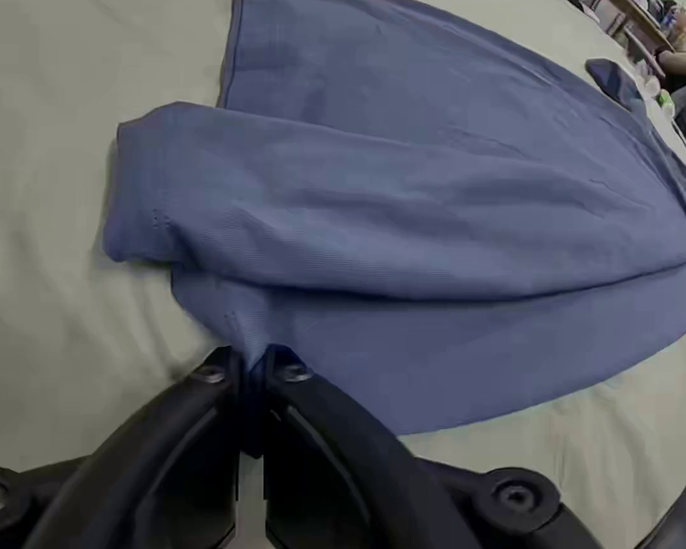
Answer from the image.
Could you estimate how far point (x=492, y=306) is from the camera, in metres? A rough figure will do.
about 0.18 m

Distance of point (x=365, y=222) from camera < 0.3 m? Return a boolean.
true

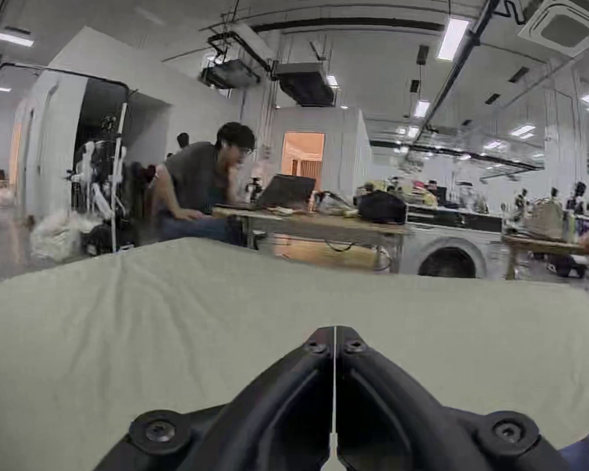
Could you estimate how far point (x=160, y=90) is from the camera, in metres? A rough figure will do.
about 3.80 m

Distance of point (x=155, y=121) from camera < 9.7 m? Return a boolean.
true

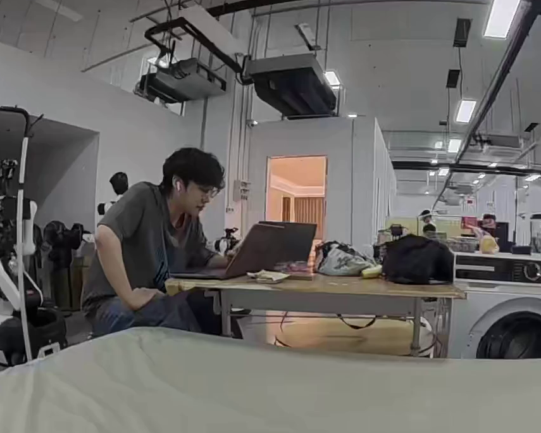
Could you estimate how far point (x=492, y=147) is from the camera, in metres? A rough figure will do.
about 6.98 m

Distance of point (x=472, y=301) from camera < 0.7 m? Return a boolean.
false

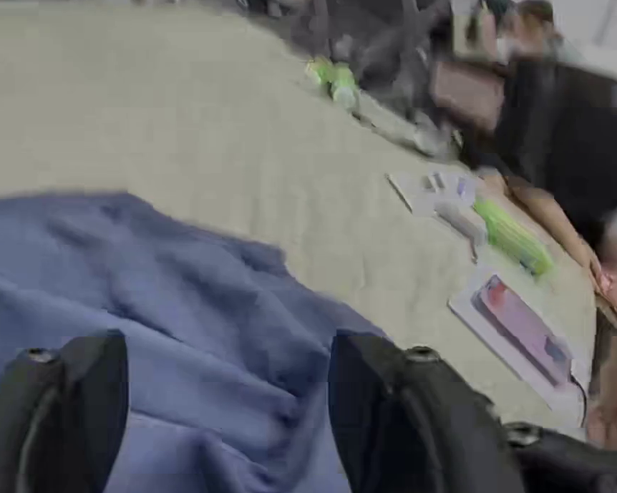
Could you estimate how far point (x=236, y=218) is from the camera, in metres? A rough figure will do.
about 0.39 m

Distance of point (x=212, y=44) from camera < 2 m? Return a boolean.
true

